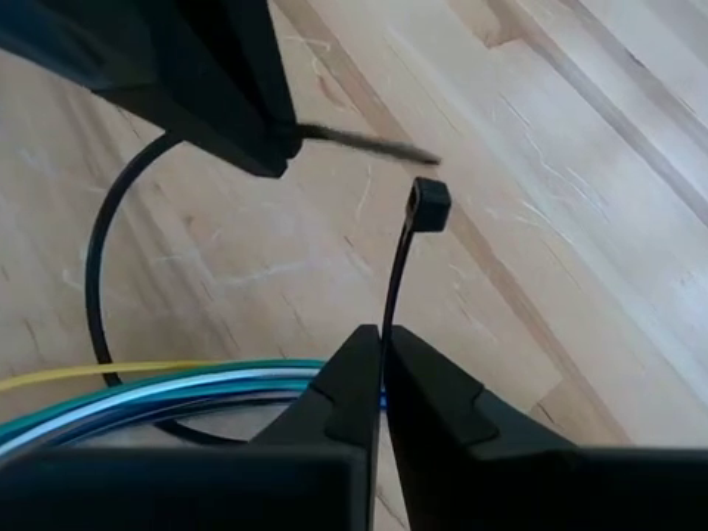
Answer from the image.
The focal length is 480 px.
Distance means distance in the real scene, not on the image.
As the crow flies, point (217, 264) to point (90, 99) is 8 centimeters.
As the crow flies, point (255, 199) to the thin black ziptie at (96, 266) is 6 centimeters.
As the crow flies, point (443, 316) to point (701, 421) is 11 centimeters.
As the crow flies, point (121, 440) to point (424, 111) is 17 centimeters.
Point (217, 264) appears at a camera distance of 16 centimeters.
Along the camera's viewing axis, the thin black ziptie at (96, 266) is 15 centimeters out.
